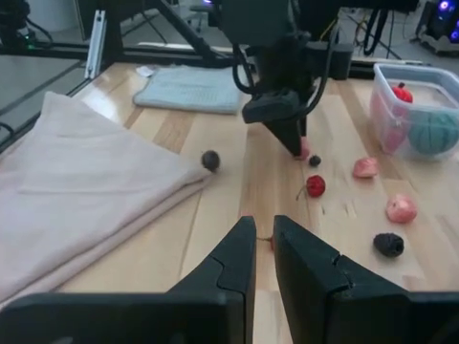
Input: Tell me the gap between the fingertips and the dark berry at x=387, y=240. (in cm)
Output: About 22.6 cm
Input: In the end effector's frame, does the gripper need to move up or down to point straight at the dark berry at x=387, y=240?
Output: Down
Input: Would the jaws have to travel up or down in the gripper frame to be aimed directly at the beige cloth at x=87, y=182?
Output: Down
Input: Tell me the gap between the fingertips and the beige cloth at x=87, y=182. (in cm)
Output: About 30.0 cm
